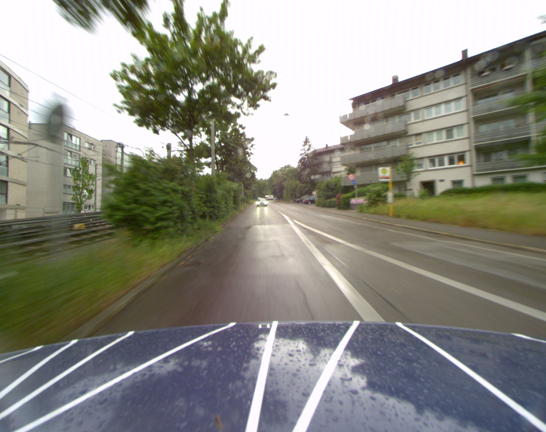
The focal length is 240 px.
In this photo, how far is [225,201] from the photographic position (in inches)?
678

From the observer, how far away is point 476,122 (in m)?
24.0

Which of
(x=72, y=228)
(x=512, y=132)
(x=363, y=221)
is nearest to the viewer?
(x=363, y=221)

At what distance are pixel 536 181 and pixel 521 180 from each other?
90 cm

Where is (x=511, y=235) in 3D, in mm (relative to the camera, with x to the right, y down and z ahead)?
(7219, 570, 7259)

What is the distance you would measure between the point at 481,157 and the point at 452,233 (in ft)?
73.4

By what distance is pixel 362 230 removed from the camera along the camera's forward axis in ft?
30.3

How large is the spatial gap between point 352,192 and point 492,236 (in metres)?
19.2

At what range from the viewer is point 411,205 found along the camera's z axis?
14407mm

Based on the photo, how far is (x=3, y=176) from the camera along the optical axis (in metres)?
24.6

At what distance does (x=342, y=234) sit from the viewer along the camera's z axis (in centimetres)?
825

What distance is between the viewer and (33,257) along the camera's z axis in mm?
3454

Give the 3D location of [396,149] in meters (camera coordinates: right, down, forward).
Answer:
(14.04, -7.63, 26.85)

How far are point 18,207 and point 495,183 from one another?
48.9 m

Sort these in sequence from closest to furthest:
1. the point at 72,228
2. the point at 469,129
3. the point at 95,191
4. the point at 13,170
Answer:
the point at 72,228, the point at 469,129, the point at 13,170, the point at 95,191

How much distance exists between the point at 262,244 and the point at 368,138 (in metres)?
27.3

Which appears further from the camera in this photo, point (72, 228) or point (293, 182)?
point (293, 182)

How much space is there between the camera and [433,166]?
25.8 m

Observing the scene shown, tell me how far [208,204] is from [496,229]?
1246 centimetres

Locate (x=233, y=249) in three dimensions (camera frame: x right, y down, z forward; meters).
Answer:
(-1.30, 1.10, 8.08)

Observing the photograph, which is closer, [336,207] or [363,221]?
[363,221]

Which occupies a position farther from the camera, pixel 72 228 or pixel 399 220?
pixel 72 228

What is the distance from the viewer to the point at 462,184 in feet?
74.9
